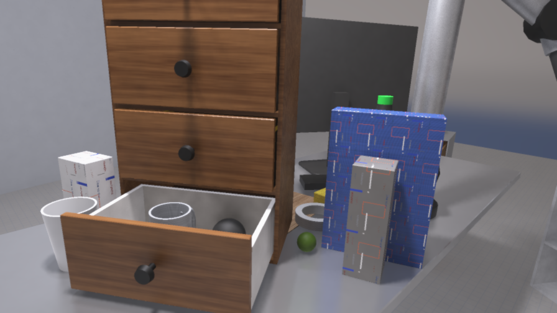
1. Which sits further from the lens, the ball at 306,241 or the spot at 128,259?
the ball at 306,241
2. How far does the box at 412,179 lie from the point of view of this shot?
~604 millimeters
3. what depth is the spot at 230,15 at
~519 millimeters
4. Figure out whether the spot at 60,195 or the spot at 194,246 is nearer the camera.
the spot at 194,246
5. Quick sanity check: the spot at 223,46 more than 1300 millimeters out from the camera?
no
